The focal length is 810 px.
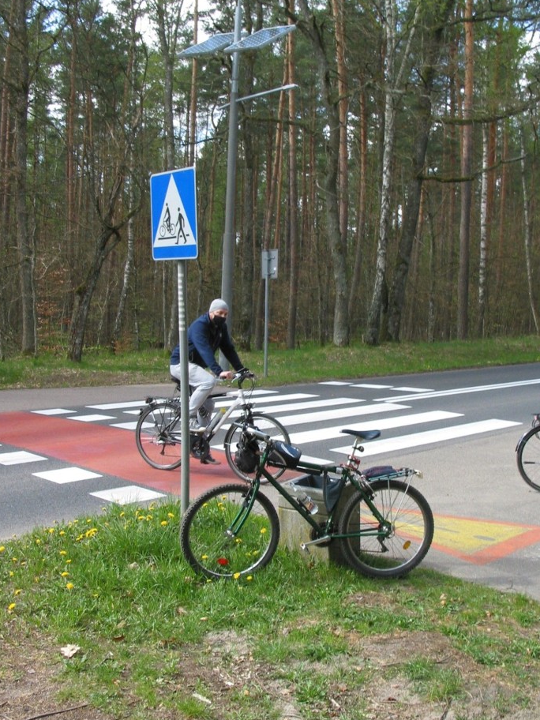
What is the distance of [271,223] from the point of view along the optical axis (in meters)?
39.2

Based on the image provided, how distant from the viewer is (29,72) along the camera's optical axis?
71.8 feet

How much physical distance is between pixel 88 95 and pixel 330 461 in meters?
27.6

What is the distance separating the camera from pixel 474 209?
4877 cm

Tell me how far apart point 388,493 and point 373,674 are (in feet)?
5.63

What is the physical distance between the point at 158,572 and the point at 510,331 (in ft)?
146

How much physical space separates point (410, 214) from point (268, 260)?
986 centimetres

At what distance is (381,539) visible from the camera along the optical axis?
5487mm

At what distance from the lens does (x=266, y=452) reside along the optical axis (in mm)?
5551

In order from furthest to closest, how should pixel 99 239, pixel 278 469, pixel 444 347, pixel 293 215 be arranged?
pixel 293 215, pixel 444 347, pixel 99 239, pixel 278 469

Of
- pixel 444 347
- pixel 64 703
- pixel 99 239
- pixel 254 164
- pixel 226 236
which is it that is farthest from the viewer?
pixel 254 164

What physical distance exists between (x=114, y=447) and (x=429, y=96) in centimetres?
1865

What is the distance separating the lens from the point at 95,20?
75.0 ft

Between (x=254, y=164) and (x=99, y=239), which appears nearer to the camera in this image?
(x=99, y=239)

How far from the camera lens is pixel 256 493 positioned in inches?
208

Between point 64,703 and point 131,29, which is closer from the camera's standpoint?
point 64,703

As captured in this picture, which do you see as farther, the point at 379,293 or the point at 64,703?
the point at 379,293

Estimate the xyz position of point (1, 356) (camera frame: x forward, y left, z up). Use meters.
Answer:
(23.13, 7.55, 0.10)

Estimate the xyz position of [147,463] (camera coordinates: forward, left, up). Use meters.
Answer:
(9.49, 1.42, -1.20)

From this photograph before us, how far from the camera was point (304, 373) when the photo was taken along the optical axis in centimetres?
1991

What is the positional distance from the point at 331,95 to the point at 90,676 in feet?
77.8

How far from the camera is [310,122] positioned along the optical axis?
34.1 meters

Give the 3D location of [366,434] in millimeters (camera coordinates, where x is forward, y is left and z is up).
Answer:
(5493, -654, -504)
